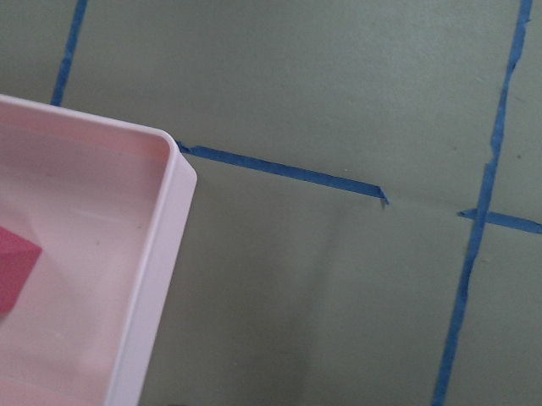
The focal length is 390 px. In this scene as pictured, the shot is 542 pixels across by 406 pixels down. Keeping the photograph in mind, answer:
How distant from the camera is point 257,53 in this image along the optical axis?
360 mm

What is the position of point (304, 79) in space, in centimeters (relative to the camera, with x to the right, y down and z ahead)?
(2.9, -11.2, 35.7)

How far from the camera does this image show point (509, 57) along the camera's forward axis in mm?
349

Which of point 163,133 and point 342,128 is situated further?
point 342,128

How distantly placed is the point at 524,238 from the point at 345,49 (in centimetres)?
22.9

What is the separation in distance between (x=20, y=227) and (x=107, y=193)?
8.6 centimetres

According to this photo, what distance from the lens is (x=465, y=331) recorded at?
33.5cm

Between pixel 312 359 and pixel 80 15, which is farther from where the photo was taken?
pixel 80 15

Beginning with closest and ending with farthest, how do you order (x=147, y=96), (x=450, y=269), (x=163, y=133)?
(x=163, y=133)
(x=450, y=269)
(x=147, y=96)

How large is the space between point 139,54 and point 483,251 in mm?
358

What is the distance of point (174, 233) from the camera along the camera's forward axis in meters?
0.313

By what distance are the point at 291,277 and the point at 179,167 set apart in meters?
0.140

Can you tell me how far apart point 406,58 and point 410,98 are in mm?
37

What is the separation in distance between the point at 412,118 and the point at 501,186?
0.319ft

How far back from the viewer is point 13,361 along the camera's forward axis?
350 mm

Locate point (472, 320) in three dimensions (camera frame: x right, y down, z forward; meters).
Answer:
(0.172, 0.102, 0.335)

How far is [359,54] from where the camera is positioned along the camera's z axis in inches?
13.99

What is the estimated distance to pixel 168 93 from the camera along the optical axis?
36.2cm

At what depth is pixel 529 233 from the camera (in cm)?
33.8

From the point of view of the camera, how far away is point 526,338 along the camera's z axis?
33.2 centimetres

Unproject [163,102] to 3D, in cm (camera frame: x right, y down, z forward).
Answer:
(-10.1, -9.1, 36.1)

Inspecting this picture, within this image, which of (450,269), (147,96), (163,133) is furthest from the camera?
(147,96)

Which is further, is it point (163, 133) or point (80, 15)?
point (80, 15)
